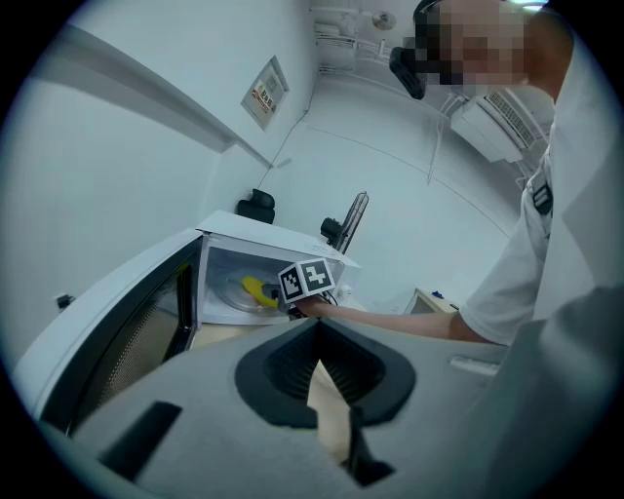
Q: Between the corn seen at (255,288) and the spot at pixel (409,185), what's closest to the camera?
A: The corn seen at (255,288).
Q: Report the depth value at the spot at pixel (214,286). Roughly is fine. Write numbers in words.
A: Thirty-nine centimetres.
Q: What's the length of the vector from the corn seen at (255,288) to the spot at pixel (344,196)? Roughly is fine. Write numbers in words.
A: One hundred forty-six centimetres.
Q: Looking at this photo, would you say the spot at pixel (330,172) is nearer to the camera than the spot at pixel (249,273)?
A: No.
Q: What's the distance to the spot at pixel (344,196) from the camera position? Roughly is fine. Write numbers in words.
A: One hundred fifty-nine centimetres.
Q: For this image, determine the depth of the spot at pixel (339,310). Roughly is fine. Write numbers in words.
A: Twenty-seven centimetres.
